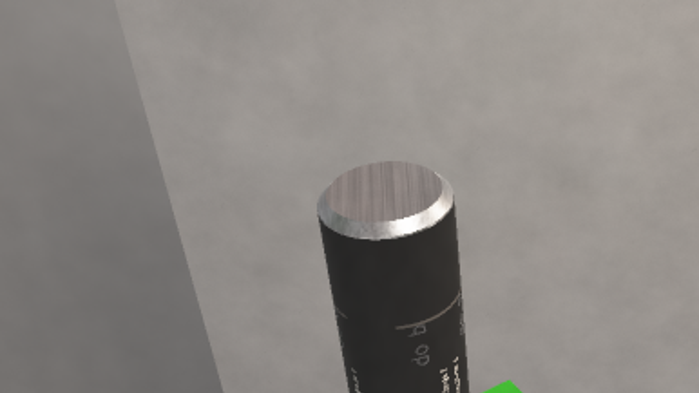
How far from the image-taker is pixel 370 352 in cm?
40.2

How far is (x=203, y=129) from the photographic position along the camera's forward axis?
0.866m

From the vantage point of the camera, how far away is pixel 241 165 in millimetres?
877

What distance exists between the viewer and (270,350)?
0.986 meters

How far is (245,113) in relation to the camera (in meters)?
0.849
